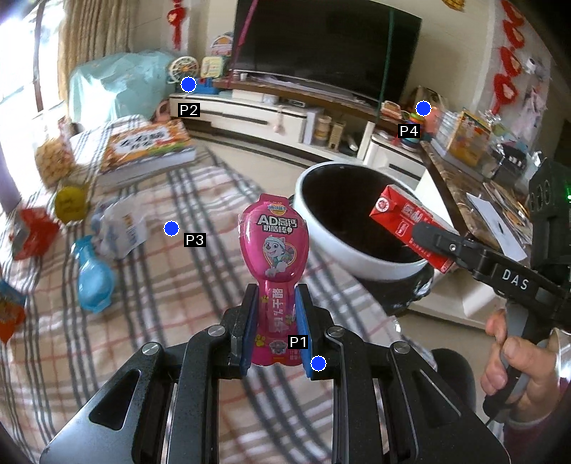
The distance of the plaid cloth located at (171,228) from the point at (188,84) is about 180 centimetres.
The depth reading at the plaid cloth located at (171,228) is 21 centimetres.
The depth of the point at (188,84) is 140 centimetres.
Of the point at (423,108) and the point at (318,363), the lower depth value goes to the point at (318,363).
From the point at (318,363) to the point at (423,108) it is 153 centimetres.
